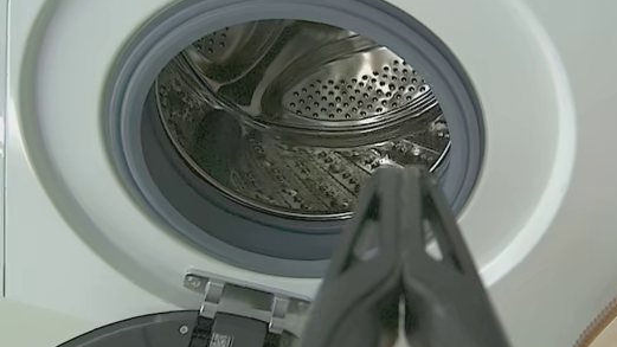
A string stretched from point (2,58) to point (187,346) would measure 323 mm.
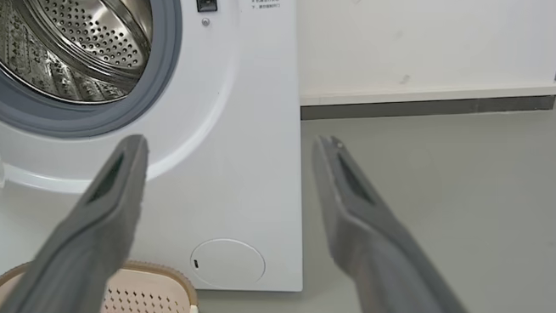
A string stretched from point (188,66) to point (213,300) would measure 409 mm.
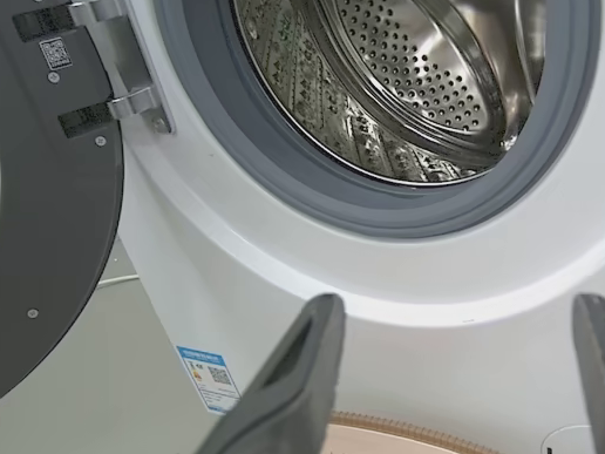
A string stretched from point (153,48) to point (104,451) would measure 553 mm.
